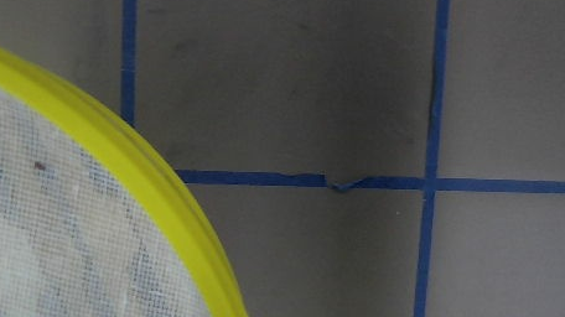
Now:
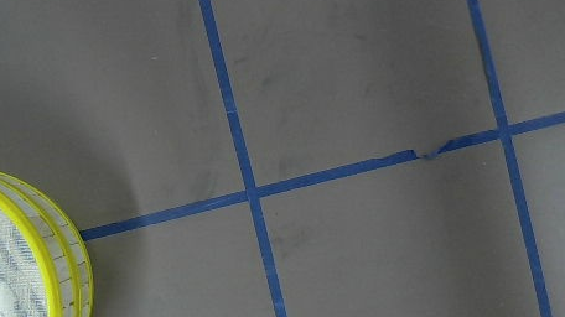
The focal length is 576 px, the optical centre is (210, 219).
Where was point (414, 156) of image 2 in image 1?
[323, 183]
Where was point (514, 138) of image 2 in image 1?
[438, 193]
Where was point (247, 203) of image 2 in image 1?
hidden
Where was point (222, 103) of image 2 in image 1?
[120, 56]
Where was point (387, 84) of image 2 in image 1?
[317, 92]
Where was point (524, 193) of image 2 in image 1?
[430, 258]
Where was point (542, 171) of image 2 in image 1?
[455, 239]
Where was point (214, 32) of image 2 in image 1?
out of view
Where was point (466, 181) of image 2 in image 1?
[372, 227]
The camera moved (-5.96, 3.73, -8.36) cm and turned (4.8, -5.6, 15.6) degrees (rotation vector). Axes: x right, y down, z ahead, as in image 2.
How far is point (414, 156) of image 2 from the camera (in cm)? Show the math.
Same point in image 1: (323, 183)
Lens distortion: small
Corrected for the turn = (323, 183) rotated by (-4.8, 5.6, -15.6) degrees = (374, 193)
Shift in x = 374 - 414 = -40 px
Pixels from centre = 374 - 210 = 164 px
Depth = (focal length * move right - pixels from centre * move ahead) / shift = (576 * (-5.96) - 164 * (-8.36)) / (-40) = (-3432.96 - (-1371.04)) / (-40) = -2061.92 / (-40) = 51.5 cm
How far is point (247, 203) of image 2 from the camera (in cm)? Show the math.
Same point in image 1: hidden, so can't triangulate
Estimated depth ≈ 51.6 cm
